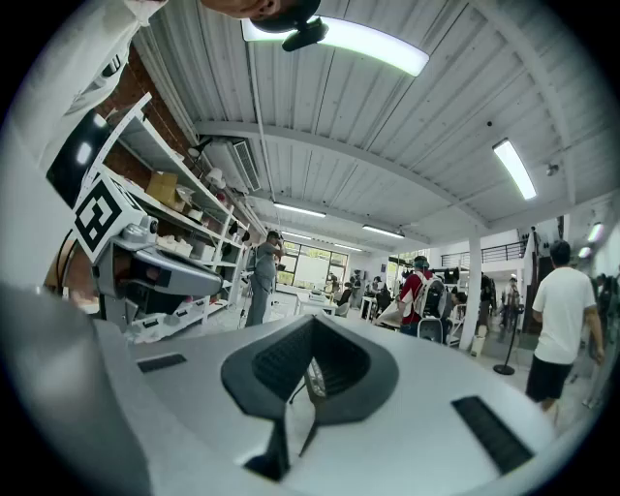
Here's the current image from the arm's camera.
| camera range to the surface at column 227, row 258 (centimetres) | 276.6 |
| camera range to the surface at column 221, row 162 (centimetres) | 198.2 |
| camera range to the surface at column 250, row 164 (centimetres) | 209.8 |
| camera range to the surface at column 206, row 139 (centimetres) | 157.8 |
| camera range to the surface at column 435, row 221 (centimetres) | 285.2 |
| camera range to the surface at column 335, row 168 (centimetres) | 220.4 |
